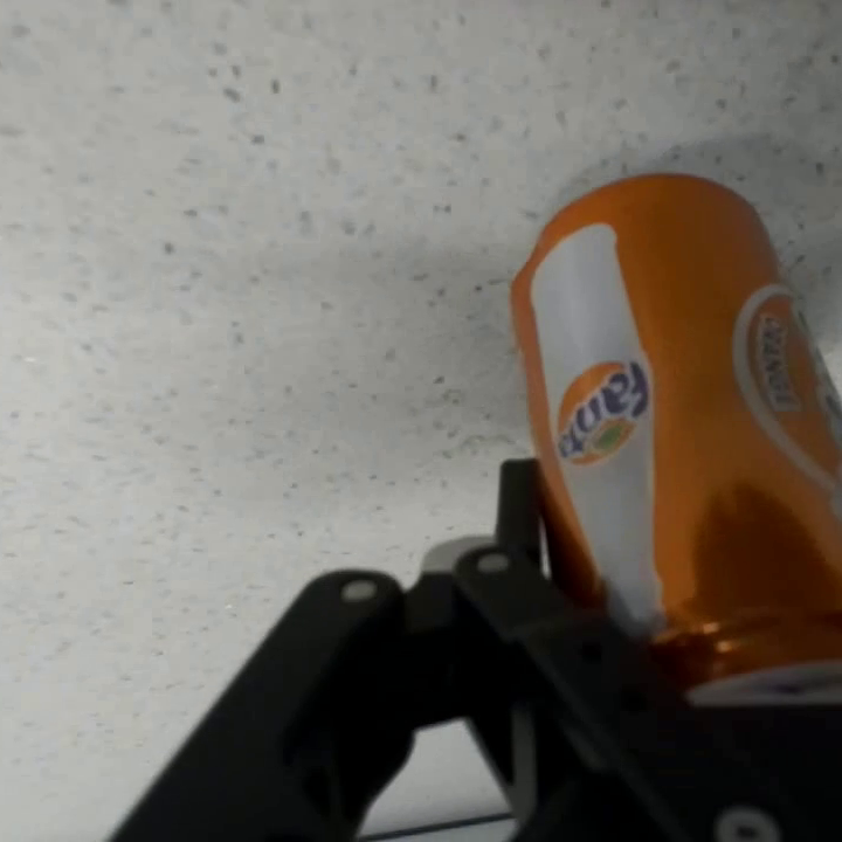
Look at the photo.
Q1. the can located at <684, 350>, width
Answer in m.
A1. 0.054 meters.

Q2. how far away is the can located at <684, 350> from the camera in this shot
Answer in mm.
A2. 143 millimeters.

